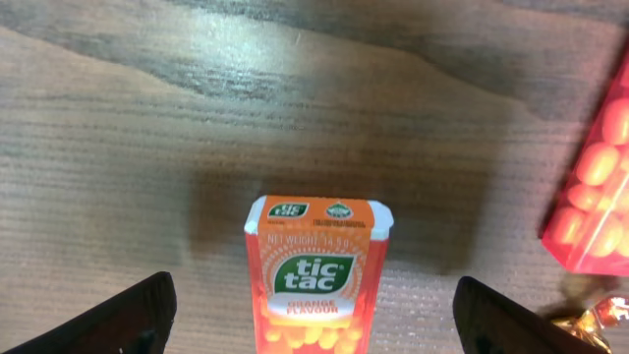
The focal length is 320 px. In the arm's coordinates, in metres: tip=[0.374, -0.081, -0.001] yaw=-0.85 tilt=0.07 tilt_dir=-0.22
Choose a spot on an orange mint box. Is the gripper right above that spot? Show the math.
Orange mint box: pixel (319, 280)
Where the gripper would land: (308, 295)
Gap right in the image ≈ 0.004 m
Gap up in the image ≈ 0.009 m
Image right, in the arm's axes = (cos(yaw), sin(yaw)) = (cos(-0.85), sin(-0.85)) = (0.660, -0.751)
Image up, in the arm's axes = (-sin(yaw), cos(yaw)) = (0.751, 0.660)
Move = gap right × image right + gap up × image up = 0.004 × (0.660, -0.751) + 0.009 × (0.751, 0.660) = (0.009, 0.003) m
Target = tip + move = (0.374, -0.081) + (0.009, 0.003) = (0.383, -0.078) m
Distance to move = √(0.009² + 0.003²) = 0.009 m
Lined up (within 0.02 m)? 0.009 < 0.02, so yes
